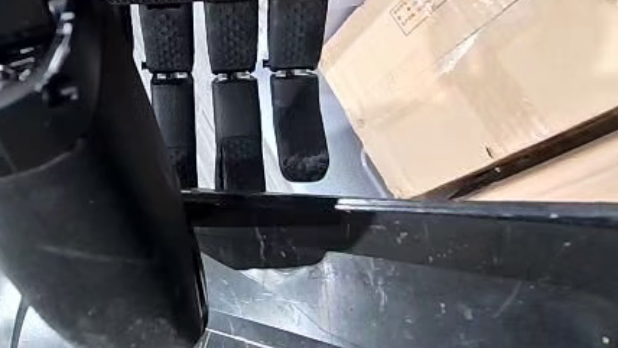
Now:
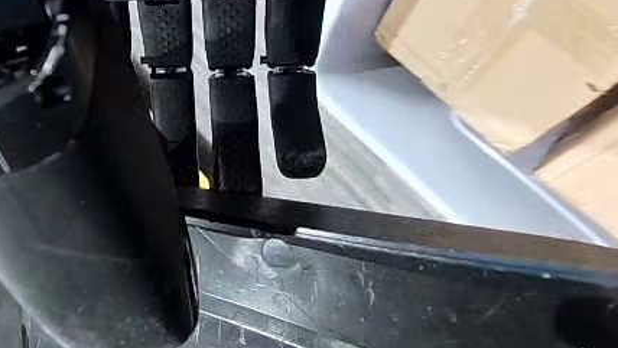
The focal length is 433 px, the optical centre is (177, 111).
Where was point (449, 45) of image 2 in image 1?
[379, 82]
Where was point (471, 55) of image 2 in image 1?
[395, 97]
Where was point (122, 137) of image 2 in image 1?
on the gripper
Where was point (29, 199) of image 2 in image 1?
on the gripper
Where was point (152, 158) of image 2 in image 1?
on the gripper
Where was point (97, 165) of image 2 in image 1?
on the gripper
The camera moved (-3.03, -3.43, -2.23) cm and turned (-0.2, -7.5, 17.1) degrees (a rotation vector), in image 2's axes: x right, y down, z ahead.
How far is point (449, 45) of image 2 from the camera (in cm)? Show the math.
Same point in image 1: (379, 82)
Lens distortion: small
Corrected for the turn = (379, 82) rotated by (0.2, 7.5, -17.1) degrees = (433, 7)
Shift in y = 7 - 45 = -38 px
Pixels from centre = 7 - 111 = -104 px
Depth = (focal length * move down - pixels from centre * move ahead) / shift = (433 * (-3.43) - (-104) * (-2.23)) / (-38) = (-1485.19 - 231.92) / (-38) = -1717.11 / (-38) = 45.2 cm
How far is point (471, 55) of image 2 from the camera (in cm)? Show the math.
Same point in image 1: (395, 97)
Lens distortion: small
Corrected for the turn = (395, 97) rotated by (0.2, 7.5, -17.1) degrees = (455, 17)
Shift in y = 17 - 55 = -38 px
Pixels from centre = 17 - 111 = -94 px
Depth = (focal length * move down - pixels from centre * move ahead) / shift = (433 * (-3.43) - (-94) * (-2.23)) / (-38) = (-1485.19 - 209.62) / (-38) = -1694.81 / (-38) = 44.6 cm
